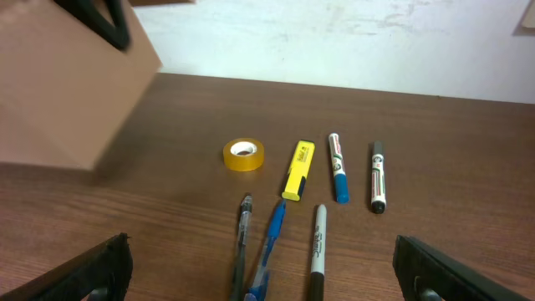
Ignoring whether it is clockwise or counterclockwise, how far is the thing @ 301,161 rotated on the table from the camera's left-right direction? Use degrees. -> 72
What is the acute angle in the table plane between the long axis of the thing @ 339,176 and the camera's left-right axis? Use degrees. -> 85
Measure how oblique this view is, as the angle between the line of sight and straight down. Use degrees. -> 53
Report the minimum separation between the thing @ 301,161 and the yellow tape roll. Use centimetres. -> 3.8
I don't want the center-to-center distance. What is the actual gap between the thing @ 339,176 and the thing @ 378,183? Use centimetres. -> 2.5
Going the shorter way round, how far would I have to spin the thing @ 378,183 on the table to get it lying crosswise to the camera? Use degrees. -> 73
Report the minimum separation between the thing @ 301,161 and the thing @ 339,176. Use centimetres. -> 2.2
